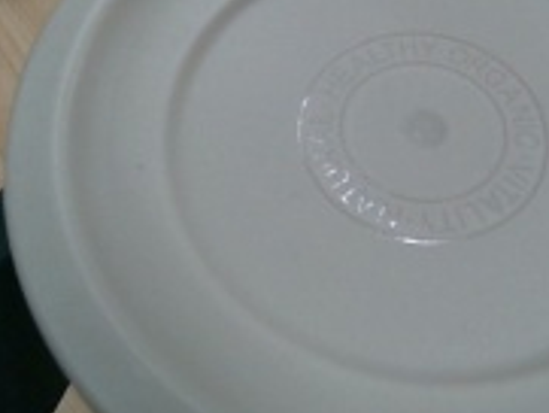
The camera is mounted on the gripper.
I'd like to know which is nearer the camera: the surface at (x=304, y=7) or the surface at (x=313, y=390).
Looks like the surface at (x=313, y=390).

Is the gap between the camera and the surface at (x=141, y=28) smaller than 20 centimetres? Yes or no?
Yes.

depth of the surface at (x=1, y=399)
Give it in cm.
Its depth is about 7.3 centimetres.

Estimate depth: the surface at (x=183, y=31). Give it in cm.
I'd estimate 8.1 centimetres.

What's the distance between the surface at (x=313, y=390) and the surface at (x=65, y=214)? Give it in cm.
It comes to 3.0 centimetres.

I'd like to know the distance between the surface at (x=304, y=7) and the surface at (x=171, y=71). Give it in cm.
I'd say 1.9 centimetres.

How far into the scene is the surface at (x=171, y=71), counting from the camera? Give it in cm.
The camera is 7.9 centimetres from the surface at (x=171, y=71).

please estimate depth for the surface at (x=65, y=214)
Give it in cm.
Roughly 6.8 centimetres.

